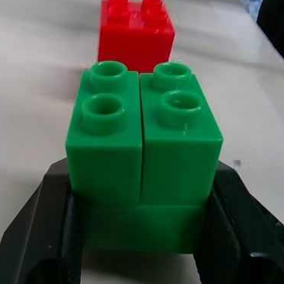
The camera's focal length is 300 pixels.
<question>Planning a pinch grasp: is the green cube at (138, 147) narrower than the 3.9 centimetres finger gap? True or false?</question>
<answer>true</answer>
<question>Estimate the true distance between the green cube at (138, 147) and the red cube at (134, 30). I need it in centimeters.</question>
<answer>roughly 7.3 centimetres</answer>
